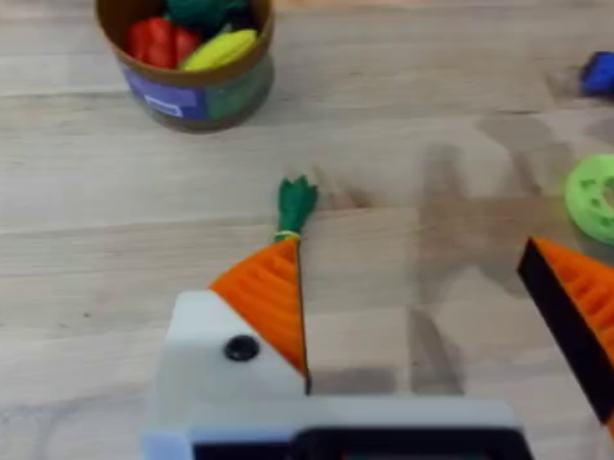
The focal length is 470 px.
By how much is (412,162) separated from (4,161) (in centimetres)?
37.2

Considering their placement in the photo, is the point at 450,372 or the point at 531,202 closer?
the point at 450,372

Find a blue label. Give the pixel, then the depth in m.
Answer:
(169,92), 0.370 m

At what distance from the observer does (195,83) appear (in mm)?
359

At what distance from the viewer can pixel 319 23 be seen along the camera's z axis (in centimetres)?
49.5

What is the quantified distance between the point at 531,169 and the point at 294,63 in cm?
25.6

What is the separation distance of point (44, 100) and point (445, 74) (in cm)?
39.6

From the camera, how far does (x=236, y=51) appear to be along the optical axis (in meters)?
0.370

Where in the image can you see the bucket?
(187,61)

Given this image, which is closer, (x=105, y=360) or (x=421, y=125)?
(x=105, y=360)

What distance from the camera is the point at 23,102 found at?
17.16 inches

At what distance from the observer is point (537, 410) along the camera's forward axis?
0.379 m

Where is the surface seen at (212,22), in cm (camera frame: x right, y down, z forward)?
(-8.0, -17.6, 39.6)

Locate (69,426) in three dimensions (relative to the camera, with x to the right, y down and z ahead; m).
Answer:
(-0.180, 0.149, 0.351)

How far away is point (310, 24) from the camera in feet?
1.620

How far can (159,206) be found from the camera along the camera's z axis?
1.353 ft

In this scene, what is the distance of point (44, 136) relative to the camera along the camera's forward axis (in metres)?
0.427

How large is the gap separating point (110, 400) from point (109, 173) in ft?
0.639

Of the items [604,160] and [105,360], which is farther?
[604,160]
